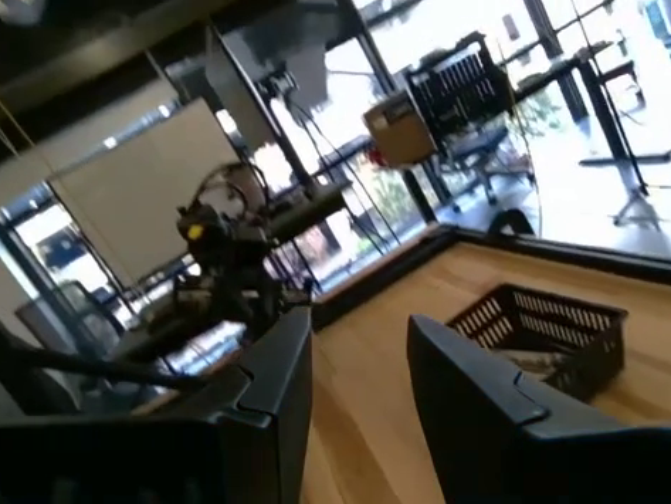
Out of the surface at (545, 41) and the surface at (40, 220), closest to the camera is the surface at (40, 220).
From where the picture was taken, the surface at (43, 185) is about 3.38 metres away.
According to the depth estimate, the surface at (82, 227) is 3.14 metres from the camera.
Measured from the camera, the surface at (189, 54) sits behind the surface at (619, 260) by 3.03 metres.
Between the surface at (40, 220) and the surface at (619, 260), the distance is 3.80 metres.
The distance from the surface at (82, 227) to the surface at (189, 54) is 1.54 metres.
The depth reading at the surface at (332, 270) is 3.59 metres.
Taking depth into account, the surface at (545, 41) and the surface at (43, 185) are 4.32 metres apart.
